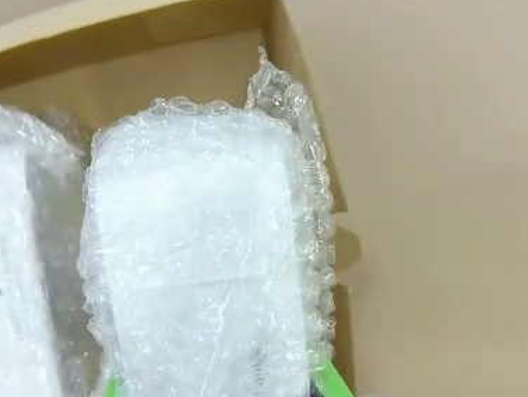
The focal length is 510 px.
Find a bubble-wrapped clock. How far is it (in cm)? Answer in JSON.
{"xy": [203, 330], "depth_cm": 11.7}
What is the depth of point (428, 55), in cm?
26.6
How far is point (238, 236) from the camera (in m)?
0.115
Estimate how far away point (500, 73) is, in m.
0.263
